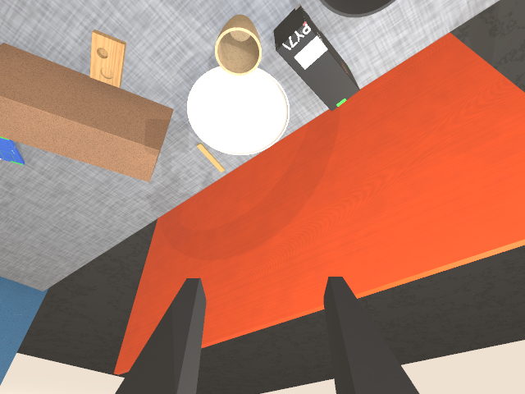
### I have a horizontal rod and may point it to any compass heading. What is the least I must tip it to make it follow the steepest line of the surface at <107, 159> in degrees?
0

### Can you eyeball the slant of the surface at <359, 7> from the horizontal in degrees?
89

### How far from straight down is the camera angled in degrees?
46

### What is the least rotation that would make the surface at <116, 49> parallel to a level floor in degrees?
0

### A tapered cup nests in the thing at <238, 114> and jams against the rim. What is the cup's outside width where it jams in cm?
16.7

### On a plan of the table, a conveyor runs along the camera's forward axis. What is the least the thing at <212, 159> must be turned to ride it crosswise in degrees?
59

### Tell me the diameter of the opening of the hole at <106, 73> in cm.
1.9

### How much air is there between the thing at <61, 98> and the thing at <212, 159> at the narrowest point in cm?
5.8

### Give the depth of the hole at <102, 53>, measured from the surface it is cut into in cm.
0.9

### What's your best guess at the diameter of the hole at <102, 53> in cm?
1.6

